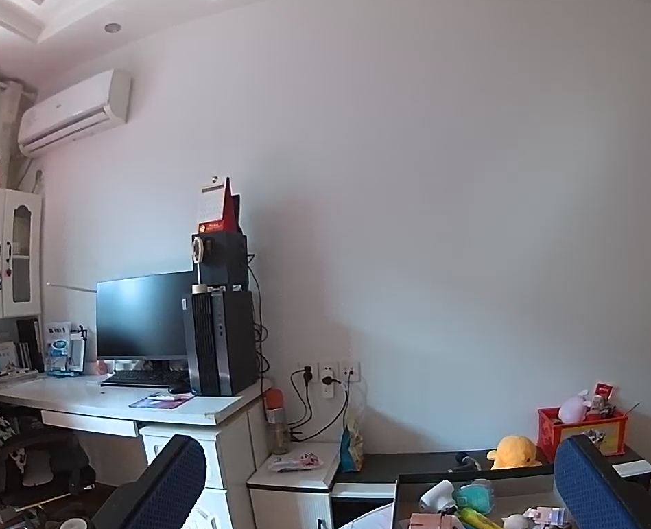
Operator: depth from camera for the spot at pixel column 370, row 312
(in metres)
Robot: 1.671
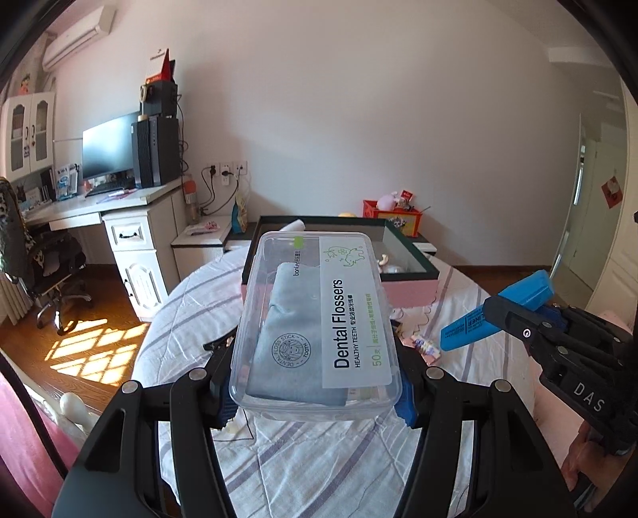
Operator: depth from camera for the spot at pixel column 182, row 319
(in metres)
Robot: 0.292
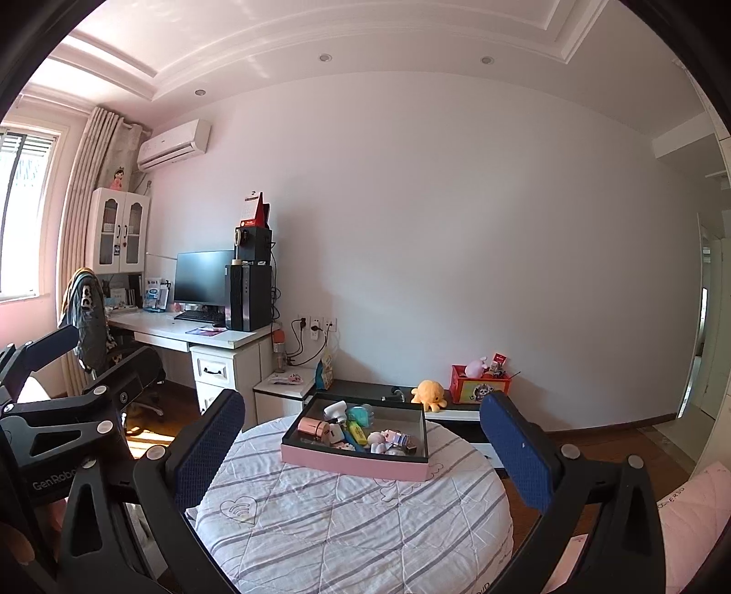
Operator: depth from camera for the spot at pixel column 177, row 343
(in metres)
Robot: 1.312
